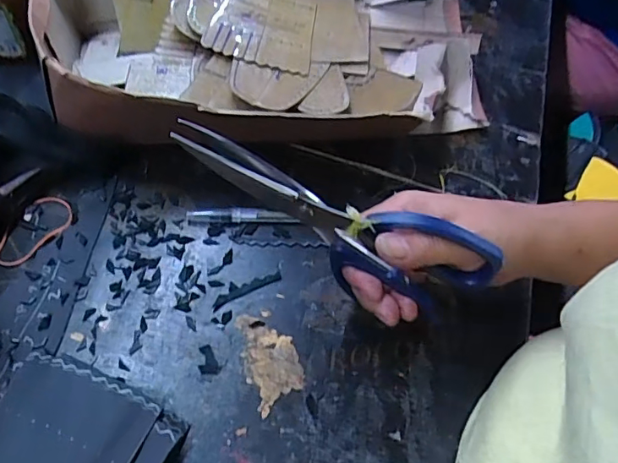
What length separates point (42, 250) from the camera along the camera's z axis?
34.9cm

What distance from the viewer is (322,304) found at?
0.354 m

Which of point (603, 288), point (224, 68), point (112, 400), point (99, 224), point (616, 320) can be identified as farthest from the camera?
point (224, 68)

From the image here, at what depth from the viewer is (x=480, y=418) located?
11.74 inches

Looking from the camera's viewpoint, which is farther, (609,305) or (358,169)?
(358,169)

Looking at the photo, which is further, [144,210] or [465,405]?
[144,210]

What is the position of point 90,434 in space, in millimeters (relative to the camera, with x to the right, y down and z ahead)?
(-123, 115, 277)

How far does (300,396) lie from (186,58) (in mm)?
289

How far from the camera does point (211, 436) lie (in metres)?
0.301

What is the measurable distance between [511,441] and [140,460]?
0.197 m

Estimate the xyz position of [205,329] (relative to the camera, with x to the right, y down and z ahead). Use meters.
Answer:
(-0.070, 0.066, 0.336)

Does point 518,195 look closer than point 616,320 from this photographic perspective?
No

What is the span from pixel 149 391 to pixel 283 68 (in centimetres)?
26.8

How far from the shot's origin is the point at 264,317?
0.344 m

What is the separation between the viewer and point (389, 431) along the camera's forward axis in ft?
1.032

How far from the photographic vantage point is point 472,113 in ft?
1.476

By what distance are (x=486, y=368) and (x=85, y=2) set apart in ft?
1.480

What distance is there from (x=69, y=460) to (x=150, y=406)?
0.163 ft

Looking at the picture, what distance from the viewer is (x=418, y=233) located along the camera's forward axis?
0.274 metres

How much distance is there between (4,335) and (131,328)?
0.080 metres

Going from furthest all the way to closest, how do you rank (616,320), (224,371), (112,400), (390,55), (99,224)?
1. (390,55)
2. (99,224)
3. (224,371)
4. (112,400)
5. (616,320)

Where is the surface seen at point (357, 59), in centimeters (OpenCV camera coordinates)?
(4.1, -14.8, 44.0)

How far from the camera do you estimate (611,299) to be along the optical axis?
0.233 meters
